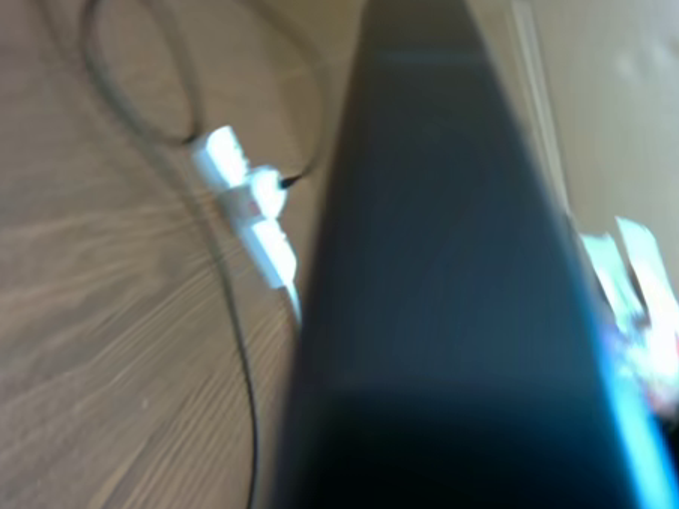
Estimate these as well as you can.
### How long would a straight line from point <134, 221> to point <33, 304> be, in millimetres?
roughly 124 millimetres

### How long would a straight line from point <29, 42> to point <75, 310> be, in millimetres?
roughly 191 millimetres

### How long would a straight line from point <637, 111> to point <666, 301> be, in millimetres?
roughly 354 millimetres

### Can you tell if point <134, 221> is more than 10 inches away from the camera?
yes

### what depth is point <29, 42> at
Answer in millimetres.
About 355 millimetres.

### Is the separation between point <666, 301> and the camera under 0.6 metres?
no

